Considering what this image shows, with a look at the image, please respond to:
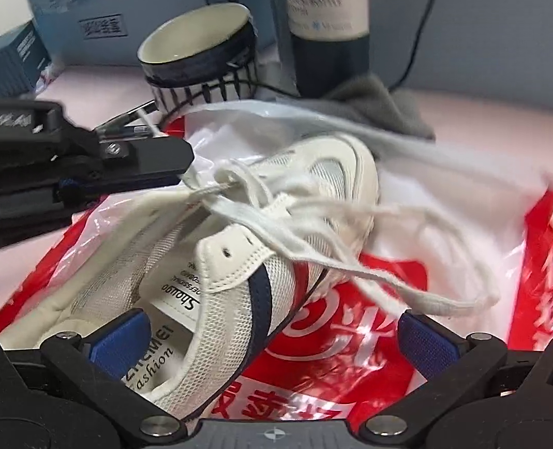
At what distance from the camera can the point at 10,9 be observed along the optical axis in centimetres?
146.4

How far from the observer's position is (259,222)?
153 mm

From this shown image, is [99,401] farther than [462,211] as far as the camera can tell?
No

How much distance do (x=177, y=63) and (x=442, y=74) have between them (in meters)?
0.253

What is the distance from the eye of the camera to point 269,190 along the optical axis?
0.177 metres

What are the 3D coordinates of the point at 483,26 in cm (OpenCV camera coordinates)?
(19.2, -18.2, 28.5)

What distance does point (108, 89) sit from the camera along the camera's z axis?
47.3 centimetres

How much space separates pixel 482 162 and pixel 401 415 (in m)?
0.220

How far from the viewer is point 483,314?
7.12 inches

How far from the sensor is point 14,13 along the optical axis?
150.3 centimetres

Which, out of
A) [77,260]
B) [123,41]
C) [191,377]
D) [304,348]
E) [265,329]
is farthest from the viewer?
[123,41]

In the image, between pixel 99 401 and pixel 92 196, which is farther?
pixel 92 196

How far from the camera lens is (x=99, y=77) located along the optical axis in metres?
0.514

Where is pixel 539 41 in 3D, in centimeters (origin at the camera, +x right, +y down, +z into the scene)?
(24.9, -17.2, 27.1)

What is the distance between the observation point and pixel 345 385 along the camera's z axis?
0.174 meters

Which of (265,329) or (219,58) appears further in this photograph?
(219,58)

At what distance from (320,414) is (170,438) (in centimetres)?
12.9

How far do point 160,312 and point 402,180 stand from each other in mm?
173

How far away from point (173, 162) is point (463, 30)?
0.298m

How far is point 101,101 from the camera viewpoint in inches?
17.67

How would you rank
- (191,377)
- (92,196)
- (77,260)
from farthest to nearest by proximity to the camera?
(77,260) → (92,196) → (191,377)

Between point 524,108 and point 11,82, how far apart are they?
2.362 feet

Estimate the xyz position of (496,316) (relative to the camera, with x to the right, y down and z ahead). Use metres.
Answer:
(0.118, 0.050, 0.179)
